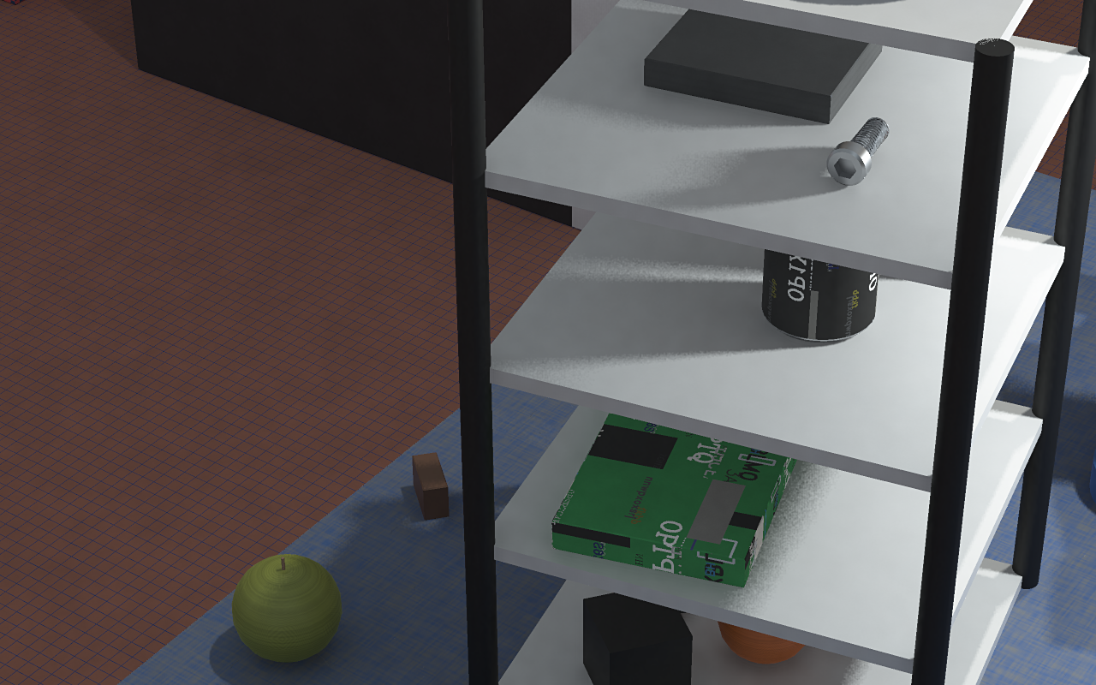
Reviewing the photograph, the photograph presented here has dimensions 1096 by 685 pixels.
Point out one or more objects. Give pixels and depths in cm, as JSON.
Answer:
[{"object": "box", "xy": [759, 65], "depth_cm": 158.2}]

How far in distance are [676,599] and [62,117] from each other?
2.33m

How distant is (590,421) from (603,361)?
197mm

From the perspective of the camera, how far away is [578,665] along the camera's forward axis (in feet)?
5.90

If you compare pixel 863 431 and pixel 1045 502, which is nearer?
pixel 863 431

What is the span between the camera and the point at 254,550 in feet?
9.59

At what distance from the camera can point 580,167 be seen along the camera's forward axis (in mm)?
1519

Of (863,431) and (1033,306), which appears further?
(1033,306)

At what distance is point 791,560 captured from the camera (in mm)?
1666

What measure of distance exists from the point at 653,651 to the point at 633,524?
11.7cm

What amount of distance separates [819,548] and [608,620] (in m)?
0.17

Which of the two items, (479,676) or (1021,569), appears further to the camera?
(1021,569)

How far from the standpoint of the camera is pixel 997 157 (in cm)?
136.3

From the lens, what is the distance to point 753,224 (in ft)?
4.80

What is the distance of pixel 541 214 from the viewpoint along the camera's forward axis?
11.558 ft

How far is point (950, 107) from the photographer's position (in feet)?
5.17

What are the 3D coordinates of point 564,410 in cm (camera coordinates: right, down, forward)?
(1.4, 5.6, 207.2)

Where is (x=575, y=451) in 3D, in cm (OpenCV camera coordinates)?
(1.9, 7.6, 176.6)
